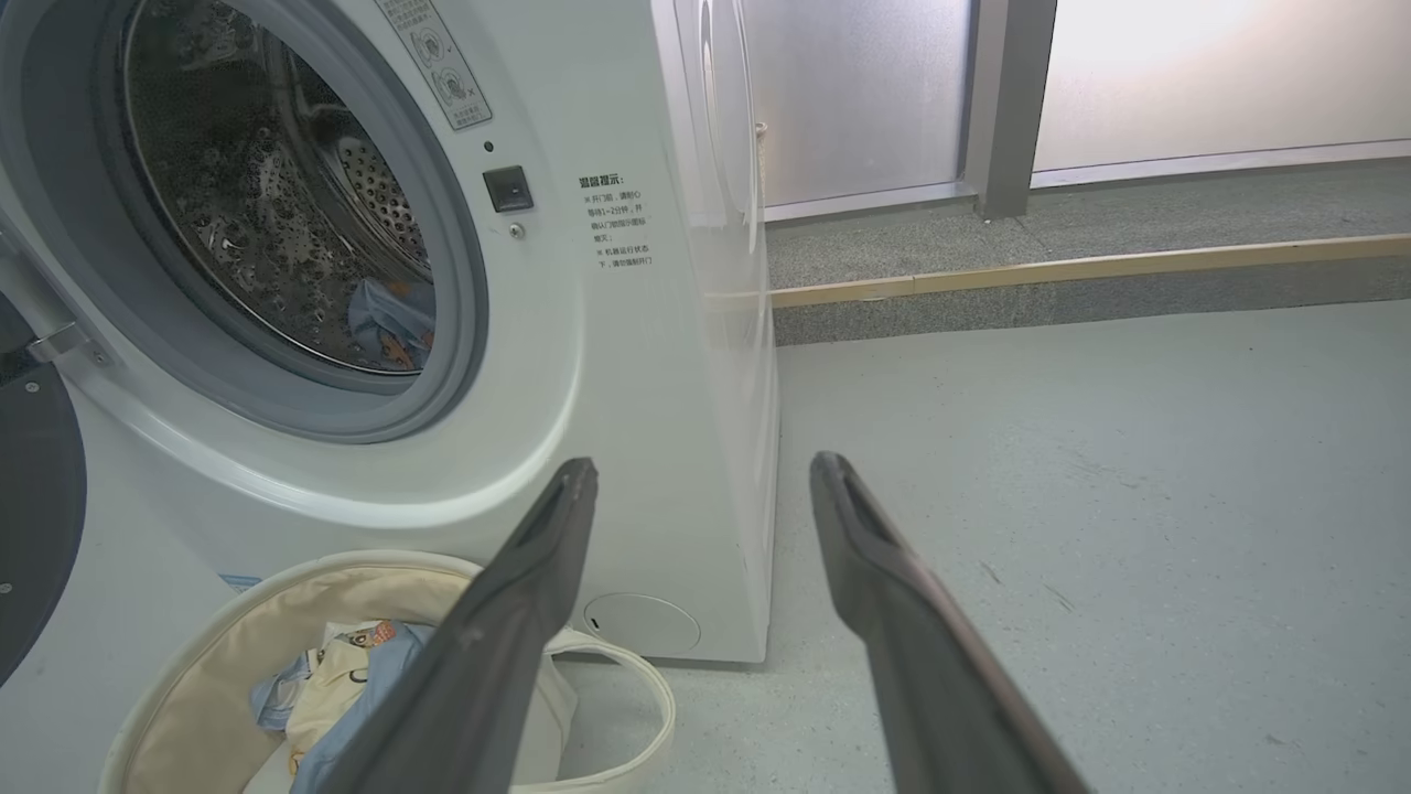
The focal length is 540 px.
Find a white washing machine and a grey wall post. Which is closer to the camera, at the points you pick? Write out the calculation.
White washing machine: at (369, 365), depth: about 49.9 cm
Grey wall post: at (1011, 45), depth: about 94.1 cm
Depths: 49.9 < 94.1
Closer to the camera: white washing machine
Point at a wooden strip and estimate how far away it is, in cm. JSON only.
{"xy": [825, 293], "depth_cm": 99.0}
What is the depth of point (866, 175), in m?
1.21
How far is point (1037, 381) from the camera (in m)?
0.87
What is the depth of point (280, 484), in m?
0.48
